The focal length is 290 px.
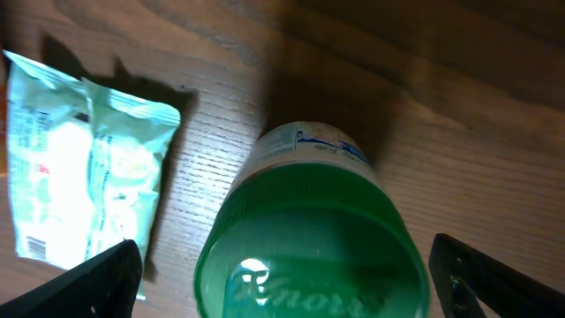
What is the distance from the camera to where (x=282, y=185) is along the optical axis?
78 mm

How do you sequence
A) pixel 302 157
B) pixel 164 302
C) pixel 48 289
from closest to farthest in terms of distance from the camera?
pixel 48 289 < pixel 302 157 < pixel 164 302

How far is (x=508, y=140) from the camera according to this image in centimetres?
14.2

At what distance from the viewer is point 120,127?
135 millimetres

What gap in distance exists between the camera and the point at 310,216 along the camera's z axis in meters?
0.07

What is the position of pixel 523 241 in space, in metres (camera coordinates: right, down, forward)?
(0.138, 0.048, 0.161)

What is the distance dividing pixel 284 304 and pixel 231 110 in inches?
3.86

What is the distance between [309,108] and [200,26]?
0.07m

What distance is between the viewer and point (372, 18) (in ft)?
0.42

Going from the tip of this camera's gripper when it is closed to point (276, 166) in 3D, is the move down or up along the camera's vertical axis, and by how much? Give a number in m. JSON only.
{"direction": "up", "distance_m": 0.032}

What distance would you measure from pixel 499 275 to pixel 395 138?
0.291 feet

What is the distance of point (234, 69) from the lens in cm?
14.0

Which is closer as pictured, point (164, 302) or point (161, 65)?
point (161, 65)

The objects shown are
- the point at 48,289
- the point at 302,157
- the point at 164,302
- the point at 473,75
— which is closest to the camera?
the point at 48,289

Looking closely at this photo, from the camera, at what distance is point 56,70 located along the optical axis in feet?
0.48

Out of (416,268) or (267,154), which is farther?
(267,154)

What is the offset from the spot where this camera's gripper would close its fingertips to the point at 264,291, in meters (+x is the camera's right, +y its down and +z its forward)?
(-0.004, 0.002, -0.016)

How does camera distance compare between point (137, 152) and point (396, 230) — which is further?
point (137, 152)

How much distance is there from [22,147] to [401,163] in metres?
0.19

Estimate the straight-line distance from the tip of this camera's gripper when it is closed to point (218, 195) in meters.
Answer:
0.08

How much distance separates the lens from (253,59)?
138 mm

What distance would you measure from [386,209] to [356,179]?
12mm

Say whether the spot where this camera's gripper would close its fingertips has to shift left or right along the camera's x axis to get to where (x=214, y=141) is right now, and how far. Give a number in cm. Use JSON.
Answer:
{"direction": "left", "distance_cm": 3.5}

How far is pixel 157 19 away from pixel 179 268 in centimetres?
14.7

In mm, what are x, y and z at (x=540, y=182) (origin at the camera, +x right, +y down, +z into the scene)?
(136, 13, 148)

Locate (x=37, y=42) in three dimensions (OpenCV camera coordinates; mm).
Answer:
(-122, -58, 143)

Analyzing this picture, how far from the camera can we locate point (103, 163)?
0.14 metres
